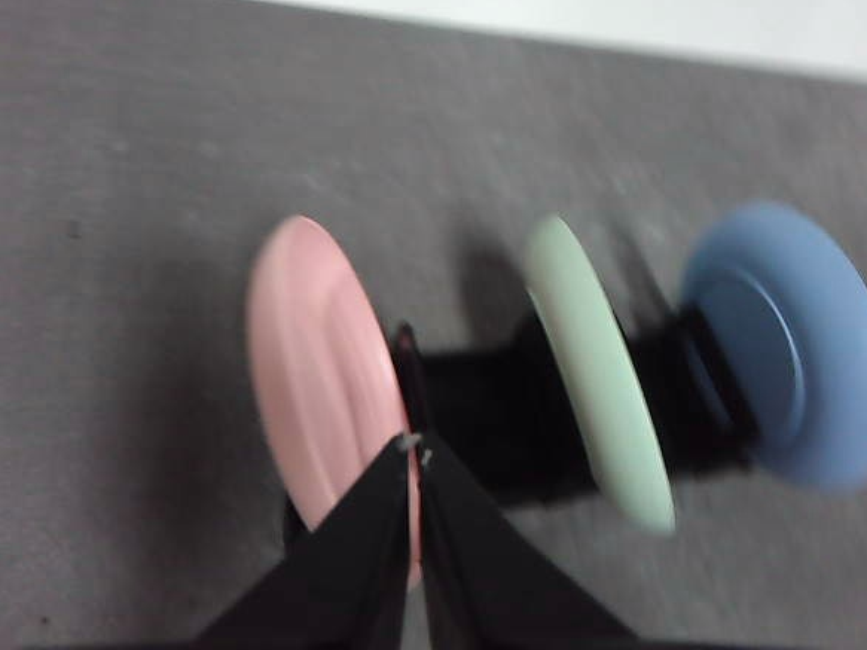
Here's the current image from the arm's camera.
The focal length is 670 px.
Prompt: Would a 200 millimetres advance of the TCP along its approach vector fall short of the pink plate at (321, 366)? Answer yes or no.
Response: yes

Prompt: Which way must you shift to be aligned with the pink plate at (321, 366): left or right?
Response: left

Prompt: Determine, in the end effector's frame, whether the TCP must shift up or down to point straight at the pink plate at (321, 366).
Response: down

